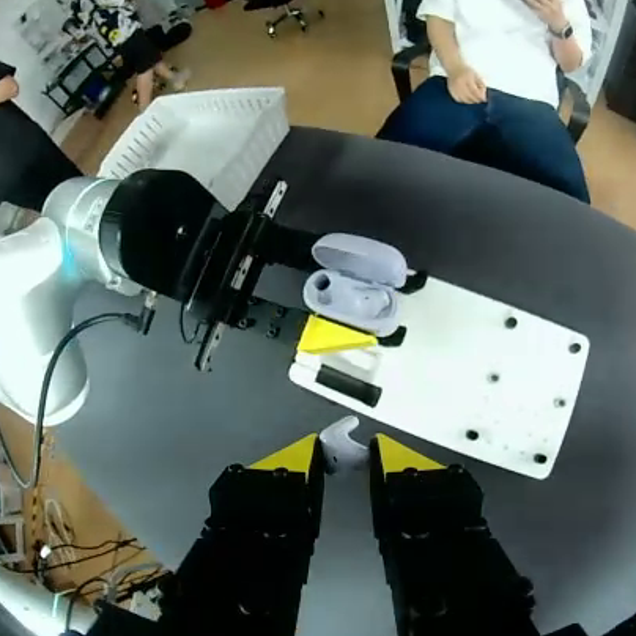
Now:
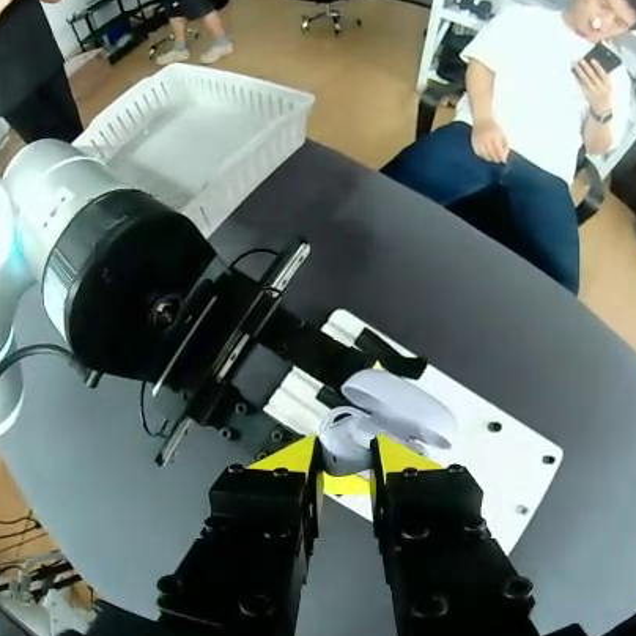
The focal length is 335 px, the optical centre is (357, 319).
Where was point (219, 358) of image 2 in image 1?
[229, 269]
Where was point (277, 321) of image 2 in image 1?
[269, 234]
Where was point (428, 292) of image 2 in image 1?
[423, 218]
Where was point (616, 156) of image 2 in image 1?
[600, 71]
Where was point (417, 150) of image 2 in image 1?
[403, 111]
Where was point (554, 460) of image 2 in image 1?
[581, 348]
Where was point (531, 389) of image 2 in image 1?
[541, 283]
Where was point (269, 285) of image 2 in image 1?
[259, 212]
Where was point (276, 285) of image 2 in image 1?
[265, 212]
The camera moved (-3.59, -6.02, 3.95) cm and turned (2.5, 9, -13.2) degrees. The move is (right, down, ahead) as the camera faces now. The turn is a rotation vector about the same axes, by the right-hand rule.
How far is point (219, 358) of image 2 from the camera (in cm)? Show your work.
Match in image 1: (229, 269)
Lens distortion: too large to triangulate
Estimated depth ≈ 13.8 cm
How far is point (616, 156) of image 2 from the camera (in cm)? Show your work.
Match in image 1: (600, 71)
Lens distortion: too large to triangulate
Estimated depth ≈ 119.5 cm
